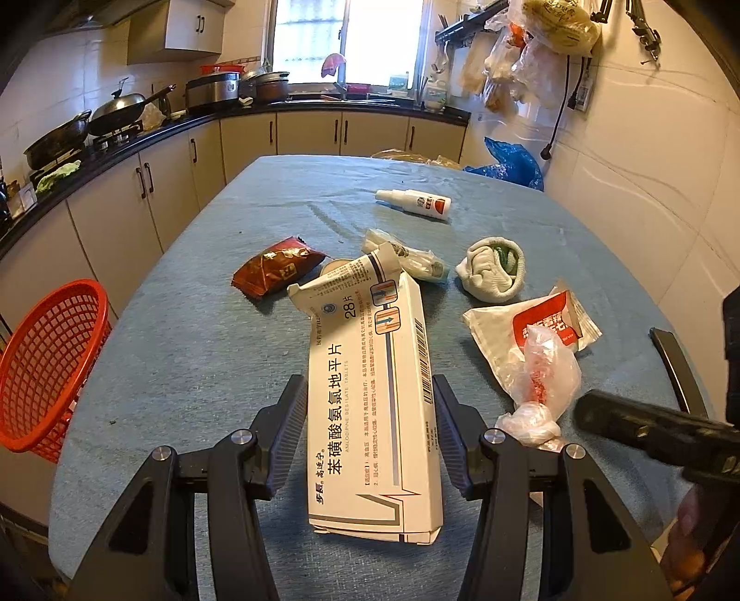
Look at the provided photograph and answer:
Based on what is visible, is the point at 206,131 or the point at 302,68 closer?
the point at 206,131

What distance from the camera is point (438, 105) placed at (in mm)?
1492

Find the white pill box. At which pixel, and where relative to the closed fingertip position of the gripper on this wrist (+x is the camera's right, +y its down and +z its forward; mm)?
(370, 370), offset (1, -10, -22)

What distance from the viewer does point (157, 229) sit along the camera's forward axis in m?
0.908

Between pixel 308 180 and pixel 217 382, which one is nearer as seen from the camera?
pixel 217 382

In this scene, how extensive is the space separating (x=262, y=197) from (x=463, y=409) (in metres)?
0.370

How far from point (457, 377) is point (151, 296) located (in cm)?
25.5

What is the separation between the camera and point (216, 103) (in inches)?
44.64

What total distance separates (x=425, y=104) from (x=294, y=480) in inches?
80.70

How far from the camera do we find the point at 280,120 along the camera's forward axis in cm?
128.3

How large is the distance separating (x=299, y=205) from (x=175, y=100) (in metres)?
1.848

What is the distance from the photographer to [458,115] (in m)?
1.395

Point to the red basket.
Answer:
[49,365]

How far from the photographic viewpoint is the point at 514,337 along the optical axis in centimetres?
17.9

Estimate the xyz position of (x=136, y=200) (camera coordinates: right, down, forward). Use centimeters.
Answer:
(-85.2, -39.2, 72.9)

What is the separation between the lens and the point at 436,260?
189 millimetres

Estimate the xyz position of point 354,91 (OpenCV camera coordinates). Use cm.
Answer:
(-8.8, -147.1, 153.2)

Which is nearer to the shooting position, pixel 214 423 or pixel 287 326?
pixel 214 423

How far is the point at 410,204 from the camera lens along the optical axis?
1.120ft
